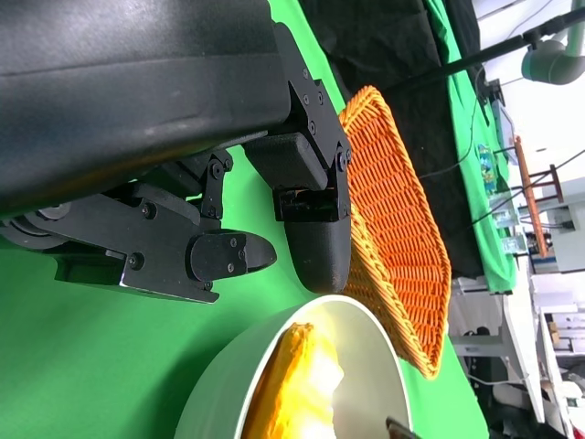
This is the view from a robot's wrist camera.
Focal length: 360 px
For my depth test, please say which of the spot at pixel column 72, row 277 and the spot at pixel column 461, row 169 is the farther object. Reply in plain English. Looking at the spot at pixel column 72, row 277 and the spot at pixel column 461, row 169, the one further back is the spot at pixel column 461, row 169.
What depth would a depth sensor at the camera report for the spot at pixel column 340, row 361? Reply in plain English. In this image, the depth of the spot at pixel column 340, row 361 is roughly 305 millimeters.
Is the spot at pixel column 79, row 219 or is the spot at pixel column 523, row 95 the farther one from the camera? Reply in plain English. Out of the spot at pixel column 79, row 219 and the spot at pixel column 523, row 95, the one further from the camera is the spot at pixel column 523, row 95.
